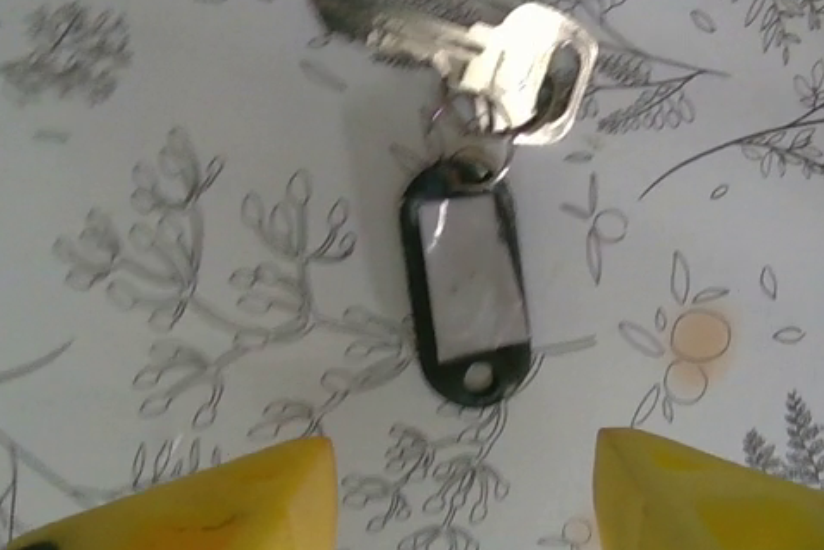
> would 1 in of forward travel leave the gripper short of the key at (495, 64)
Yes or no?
Yes
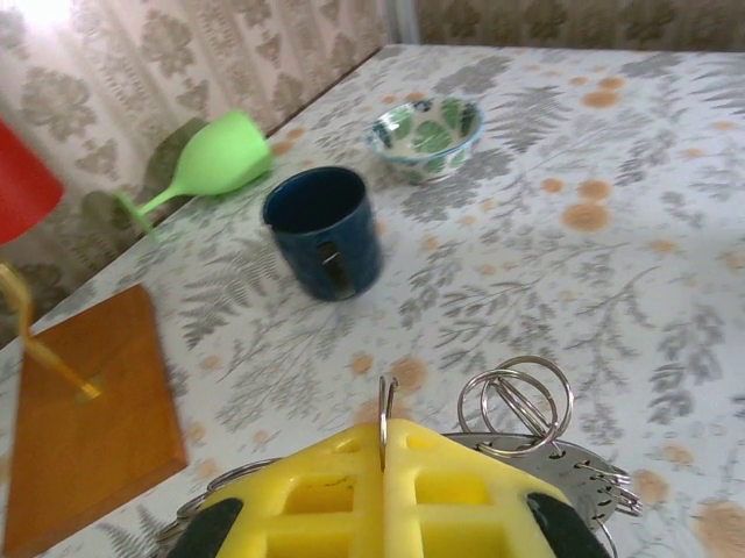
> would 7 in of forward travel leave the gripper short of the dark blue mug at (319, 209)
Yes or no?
Yes
